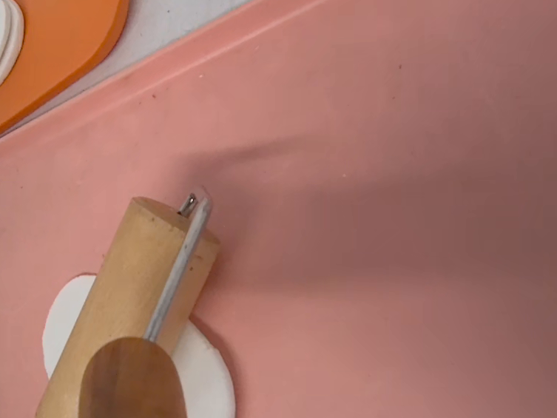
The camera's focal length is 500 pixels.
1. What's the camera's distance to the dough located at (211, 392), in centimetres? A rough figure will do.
Roughly 19 cm.
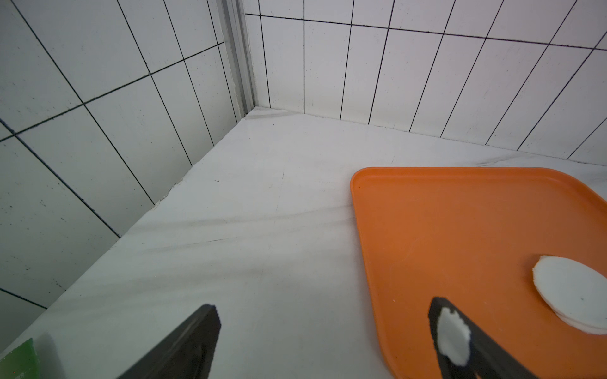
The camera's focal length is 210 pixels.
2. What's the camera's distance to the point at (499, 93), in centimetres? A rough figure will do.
Roughly 36 cm.
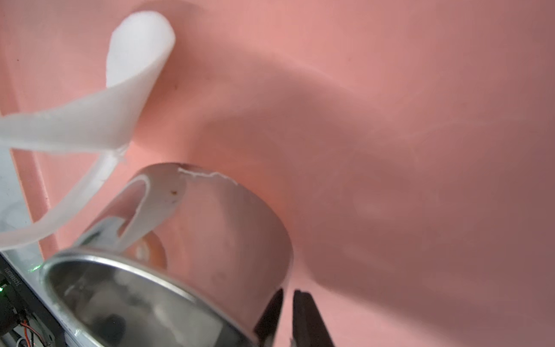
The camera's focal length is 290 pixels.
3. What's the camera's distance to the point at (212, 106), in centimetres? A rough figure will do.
Roughly 9 cm.
